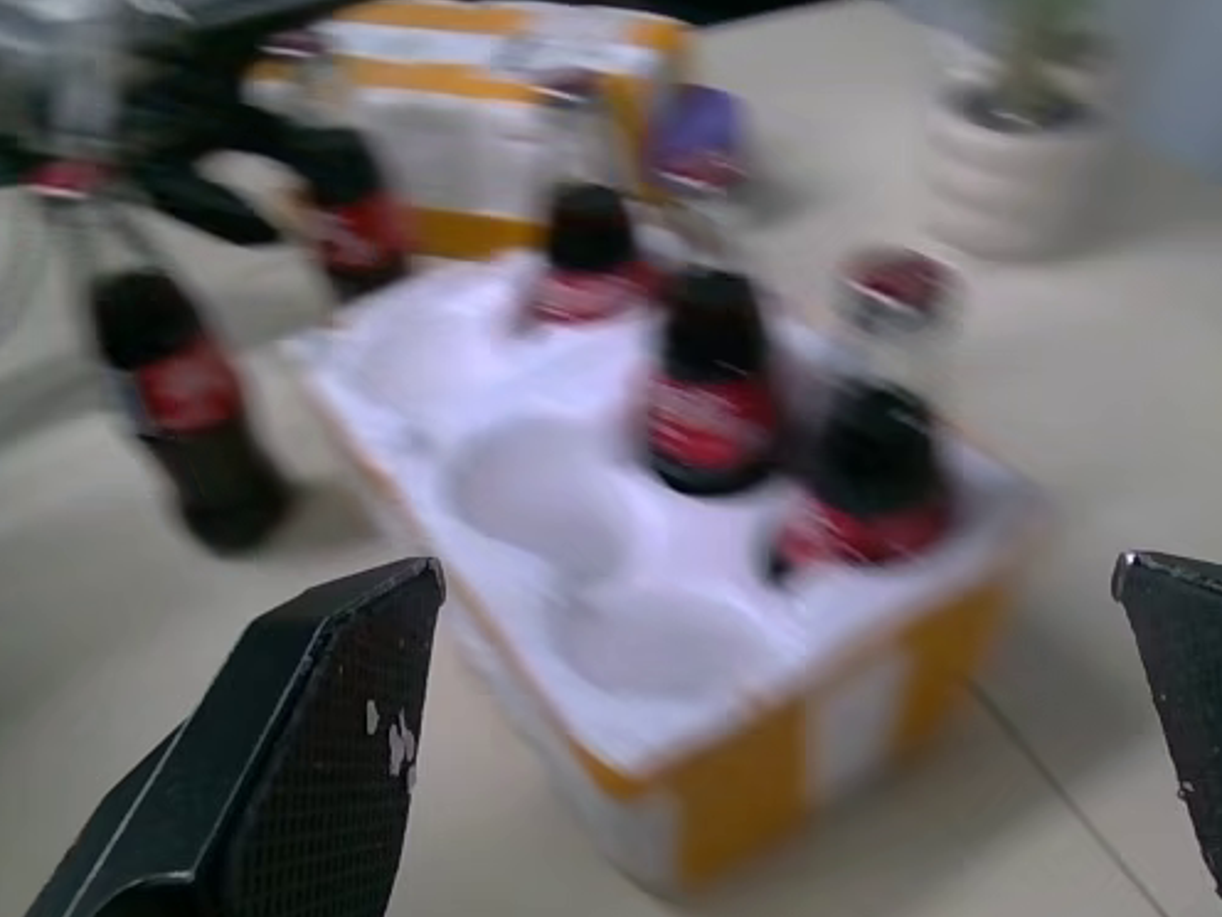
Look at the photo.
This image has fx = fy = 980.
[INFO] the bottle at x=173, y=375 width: 1.8 inches.
